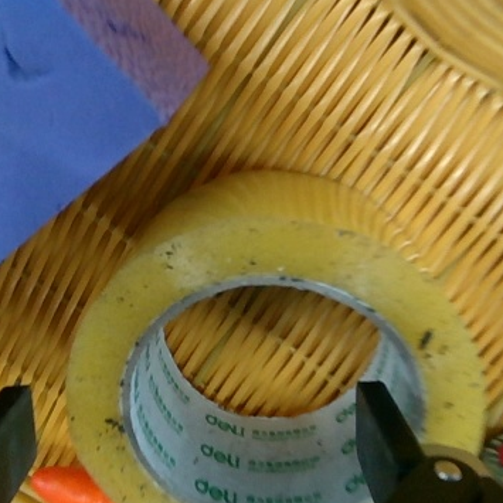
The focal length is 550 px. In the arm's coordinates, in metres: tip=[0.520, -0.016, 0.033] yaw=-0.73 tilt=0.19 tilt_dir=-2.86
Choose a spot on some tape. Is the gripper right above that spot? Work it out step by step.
Tape: pixel (180, 462)
Spot straight below the gripper: (210, 336)
Gap right in the image ≈ -0.006 m
Gap up in the image ≈ -0.025 m
Image right, in the arm's axes = (cos(yaw), sin(yaw)) = (cos(-0.73), sin(-0.73)) = (0.745, -0.667)
Image up, in the arm's axes = (-sin(yaw), cos(yaw)) = (0.667, 0.745)
Move = gap right * image right + gap up * image up = -0.006 * (0.745, -0.667) + (-0.025) * (0.667, 0.745) = (-0.021, -0.015) m
New position = tip + move = (0.520, -0.016) + (-0.021, -0.015) = (0.499, -0.031) m
Distance to move = sqrt((-0.021)^2 + (-0.015)^2) = 0.026 m
Lined up (within 0.02 m)? 0.026 >= 0.02, so no
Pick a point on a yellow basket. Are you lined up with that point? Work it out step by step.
Yellow basket: pixel (430, 34)
Spot straight below the gripper: (210, 336)
Gap right in the image ≈ 0.064 m
Gap up in the image ≈ 0.103 m
Image right, in the arm's axes = (cos(yaw), sin(yaw)) = (cos(-0.73), sin(-0.73)) = (0.745, -0.667)
Image up, in the arm's axes = (-sin(yaw), cos(yaw)) = (0.667, 0.745)
Move = gap right * image right + gap up * image up = 0.064 * (0.745, -0.667) + 0.103 * (0.667, 0.745) = (0.116, 0.034) m
New position = tip + move = (0.520, -0.016) + (0.116, 0.034) = (0.636, 0.018) m
Distance to move = sqrt(0.116^2 + 0.034^2) = 0.121 m
Lined up (within 0.02 m)? 0.121 >= 0.02, so no
